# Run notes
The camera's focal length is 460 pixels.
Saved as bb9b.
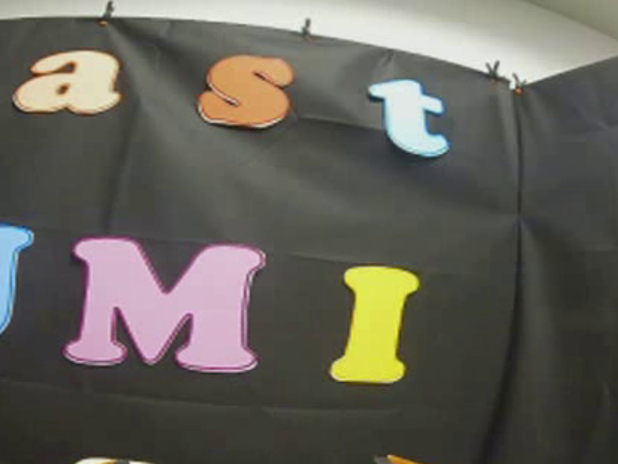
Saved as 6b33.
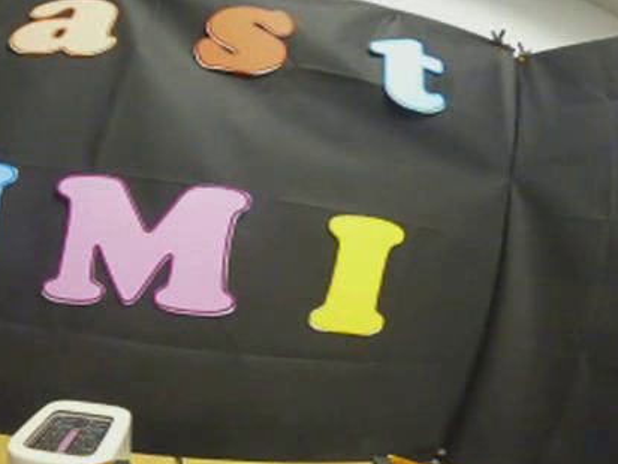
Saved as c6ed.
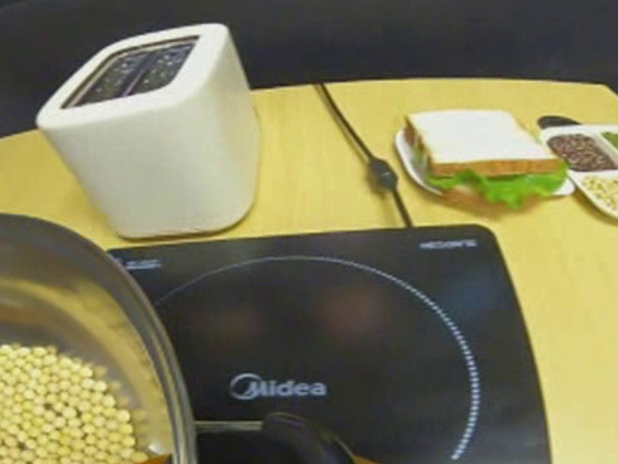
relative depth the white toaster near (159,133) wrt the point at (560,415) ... 6.3 centimetres
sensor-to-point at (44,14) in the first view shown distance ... 92.0 centimetres
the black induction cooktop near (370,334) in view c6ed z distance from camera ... 23.6 centimetres
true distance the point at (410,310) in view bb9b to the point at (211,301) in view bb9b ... 38.1 centimetres
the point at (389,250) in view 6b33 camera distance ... 86.6 centimetres
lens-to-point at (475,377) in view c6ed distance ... 21.0 centimetres
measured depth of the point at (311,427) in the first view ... 77.0 centimetres
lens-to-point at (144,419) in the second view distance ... 71.9 centimetres
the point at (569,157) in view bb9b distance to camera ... 85.9 centimetres
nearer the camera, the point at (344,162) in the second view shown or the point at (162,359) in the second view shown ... The point at (162,359) in the second view shown
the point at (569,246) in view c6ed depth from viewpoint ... 30.7 centimetres
